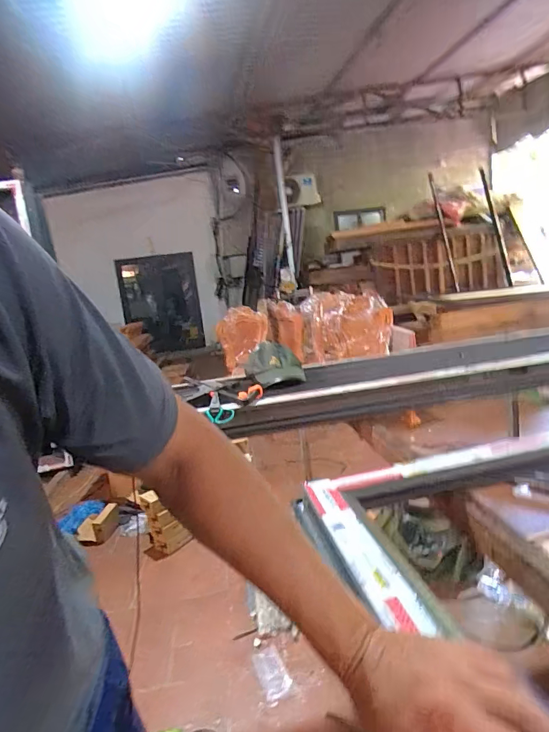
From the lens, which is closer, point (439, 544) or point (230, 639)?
point (230, 639)

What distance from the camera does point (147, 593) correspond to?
5.693 feet

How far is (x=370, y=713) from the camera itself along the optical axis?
31.7 centimetres

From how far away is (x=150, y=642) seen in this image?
151.7 cm

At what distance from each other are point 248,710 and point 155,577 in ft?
2.47

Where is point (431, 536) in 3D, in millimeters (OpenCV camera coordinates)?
(685, 743, 1812)

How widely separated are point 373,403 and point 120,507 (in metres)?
1.85

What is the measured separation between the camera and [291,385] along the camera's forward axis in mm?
1199

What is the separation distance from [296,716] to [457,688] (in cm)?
121.9

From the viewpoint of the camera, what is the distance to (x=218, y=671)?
1.38m

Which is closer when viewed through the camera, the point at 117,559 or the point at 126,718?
the point at 126,718

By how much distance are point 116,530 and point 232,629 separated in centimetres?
103.2

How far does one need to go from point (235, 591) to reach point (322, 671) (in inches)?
20.34

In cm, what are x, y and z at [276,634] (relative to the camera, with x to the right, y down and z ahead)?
(0.9, 95.4, 147.5)

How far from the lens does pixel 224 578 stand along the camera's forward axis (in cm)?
181.9

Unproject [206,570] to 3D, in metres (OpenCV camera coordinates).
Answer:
(-0.306, 0.926, 1.880)

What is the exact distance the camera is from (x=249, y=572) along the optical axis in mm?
363

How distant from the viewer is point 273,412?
109.9 cm

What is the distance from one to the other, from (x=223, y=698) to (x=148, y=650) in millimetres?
344

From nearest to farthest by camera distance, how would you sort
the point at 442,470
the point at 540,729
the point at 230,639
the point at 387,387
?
the point at 540,729 < the point at 442,470 < the point at 387,387 < the point at 230,639

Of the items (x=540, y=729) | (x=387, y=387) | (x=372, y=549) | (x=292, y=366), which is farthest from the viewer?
(x=292, y=366)

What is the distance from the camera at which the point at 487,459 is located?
733mm
